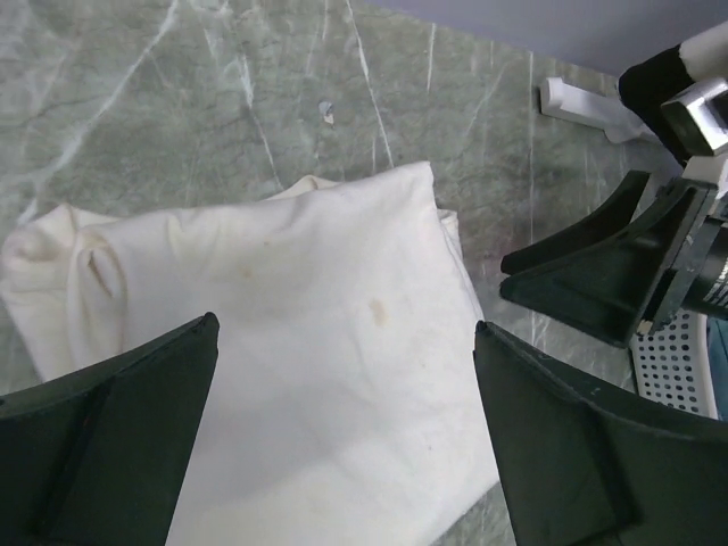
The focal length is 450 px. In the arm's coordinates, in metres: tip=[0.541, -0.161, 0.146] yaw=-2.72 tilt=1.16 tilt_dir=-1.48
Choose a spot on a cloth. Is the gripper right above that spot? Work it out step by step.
Cloth: at (342, 435)
Spot straight below the gripper: (228, 335)
Gap right in the image: about 0.069 m
Gap up in the image: about -0.055 m
Image right, in the arm's axes = (cos(yaw), sin(yaw)) = (cos(-2.72), sin(-2.72)) = (-0.912, -0.409)
Image up, in the arm's axes = (-sin(yaw), cos(yaw)) = (0.409, -0.912)
Move = gap right * image right + gap up * image up = 0.069 * (-0.912, -0.409) + (-0.055) * (0.409, -0.912) = (-0.085, 0.022) m
Goal = tip + move = (0.541, -0.161) + (-0.085, 0.022) = (0.456, -0.139) m
Length of the move = sqrt((-0.085)^2 + 0.022^2) = 0.088 m
Lined up (within 0.02 m)? 0.088 >= 0.02, so no
